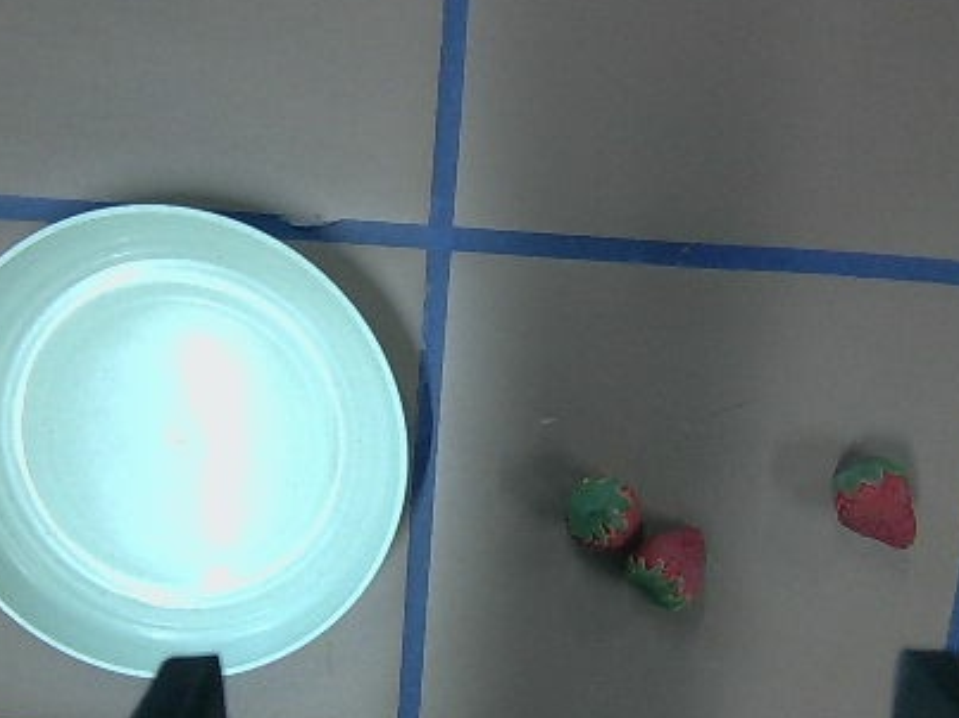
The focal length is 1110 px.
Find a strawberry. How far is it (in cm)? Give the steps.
Location: (872, 493)
Opposite edges: (874, 457), (874, 538)
Apparent size = 538 − 457 = 81 px
Physical size ≈ 3.2 cm
Distance from the camera = focal length × physical size ÷ apparent size = 1110 × 3.2 ÷ 81 = 43.9 cm
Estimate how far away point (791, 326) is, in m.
0.455
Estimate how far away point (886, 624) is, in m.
0.485
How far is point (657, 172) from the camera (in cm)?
44.2
